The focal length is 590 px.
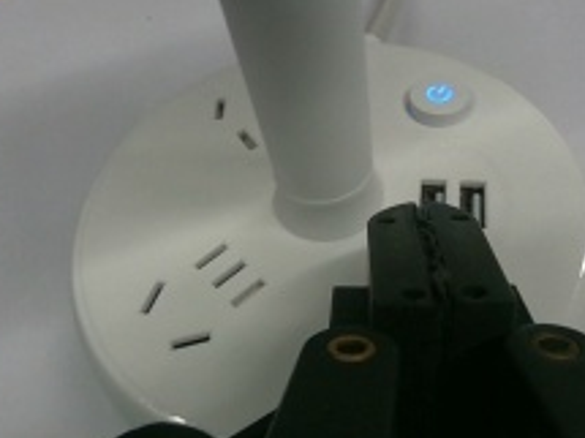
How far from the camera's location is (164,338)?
0.117m

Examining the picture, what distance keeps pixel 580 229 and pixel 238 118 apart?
0.086m

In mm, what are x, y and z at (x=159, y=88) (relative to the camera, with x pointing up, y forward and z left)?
(45, 211, 45)

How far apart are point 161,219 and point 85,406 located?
0.049m

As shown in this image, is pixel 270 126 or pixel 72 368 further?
pixel 72 368

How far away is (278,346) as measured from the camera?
11.1cm

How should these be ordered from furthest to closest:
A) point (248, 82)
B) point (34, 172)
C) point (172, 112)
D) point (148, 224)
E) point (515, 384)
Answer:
point (34, 172) → point (172, 112) → point (148, 224) → point (248, 82) → point (515, 384)

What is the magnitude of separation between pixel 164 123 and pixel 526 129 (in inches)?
3.53

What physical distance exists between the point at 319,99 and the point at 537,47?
13.3 centimetres

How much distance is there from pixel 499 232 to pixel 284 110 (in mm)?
52

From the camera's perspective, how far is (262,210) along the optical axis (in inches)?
5.19

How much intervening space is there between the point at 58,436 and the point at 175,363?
0.047 meters

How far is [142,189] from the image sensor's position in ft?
0.464

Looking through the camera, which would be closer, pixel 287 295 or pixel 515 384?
pixel 515 384

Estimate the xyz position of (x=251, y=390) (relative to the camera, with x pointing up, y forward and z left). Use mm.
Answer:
(-31, 107, 7)

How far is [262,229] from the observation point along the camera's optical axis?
0.422 feet

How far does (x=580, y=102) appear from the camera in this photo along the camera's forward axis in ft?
0.584

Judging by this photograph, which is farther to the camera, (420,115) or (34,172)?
(34,172)

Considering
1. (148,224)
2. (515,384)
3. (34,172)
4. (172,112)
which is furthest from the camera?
(34,172)

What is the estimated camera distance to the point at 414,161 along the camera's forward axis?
0.134m

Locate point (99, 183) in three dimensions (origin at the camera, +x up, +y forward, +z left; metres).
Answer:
(0.008, 0.145, 0.045)

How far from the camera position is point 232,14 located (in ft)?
0.274

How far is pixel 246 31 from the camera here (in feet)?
0.291
